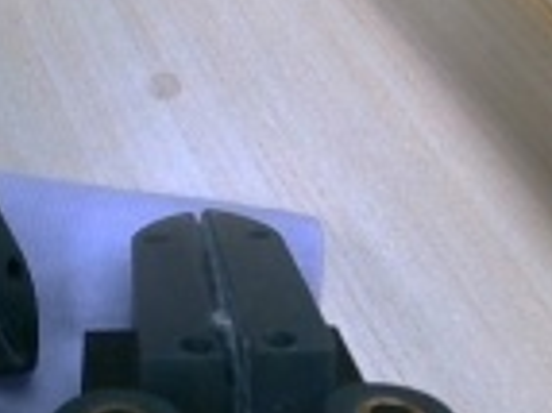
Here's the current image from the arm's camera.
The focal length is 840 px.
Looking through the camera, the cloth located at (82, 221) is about 104 mm away.
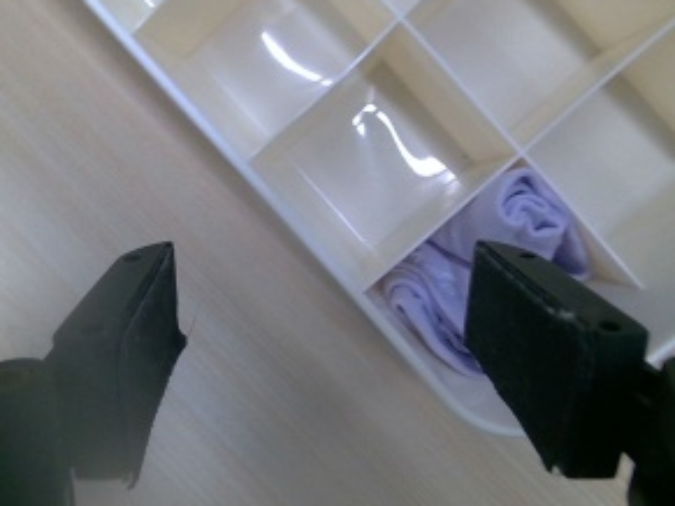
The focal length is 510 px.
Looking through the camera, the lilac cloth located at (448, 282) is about 178 mm away.
